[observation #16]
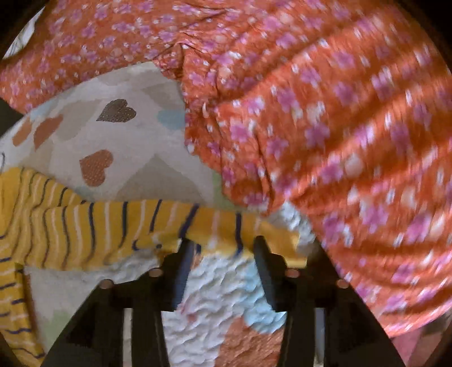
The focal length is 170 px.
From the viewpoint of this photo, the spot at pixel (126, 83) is 307 mm away.
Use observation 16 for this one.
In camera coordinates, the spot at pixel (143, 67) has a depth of 341 mm.
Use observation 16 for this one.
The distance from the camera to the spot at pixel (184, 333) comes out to 156 mm.
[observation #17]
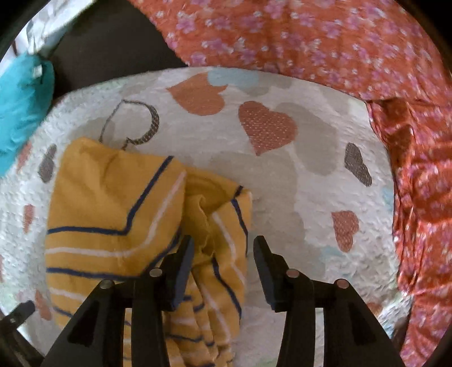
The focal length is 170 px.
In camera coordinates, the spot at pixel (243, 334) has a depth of 146 mm.
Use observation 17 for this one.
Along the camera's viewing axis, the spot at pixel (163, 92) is 234 mm out.
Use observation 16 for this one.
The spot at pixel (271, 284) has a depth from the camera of 76 mm.
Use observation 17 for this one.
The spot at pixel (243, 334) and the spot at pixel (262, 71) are 402 mm apart.
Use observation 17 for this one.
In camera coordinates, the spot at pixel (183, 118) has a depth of 217 mm.
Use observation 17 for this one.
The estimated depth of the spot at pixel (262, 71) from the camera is 259 mm.
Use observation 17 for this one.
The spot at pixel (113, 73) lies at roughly 266 mm from the camera.
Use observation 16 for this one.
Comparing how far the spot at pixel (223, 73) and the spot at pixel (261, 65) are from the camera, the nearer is the spot at pixel (261, 65).
